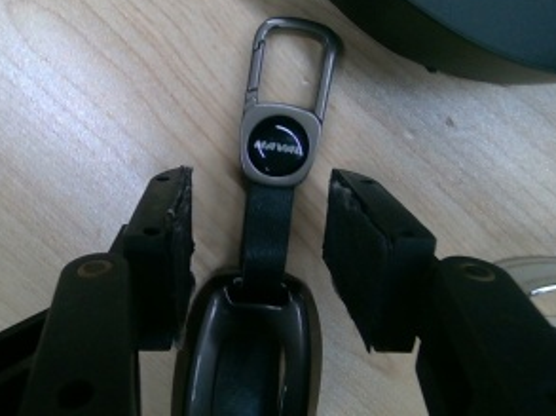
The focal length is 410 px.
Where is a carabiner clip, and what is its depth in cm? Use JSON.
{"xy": [279, 133], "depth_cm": 9.2}
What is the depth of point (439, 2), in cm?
10.5
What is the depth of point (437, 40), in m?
0.087
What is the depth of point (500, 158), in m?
0.114
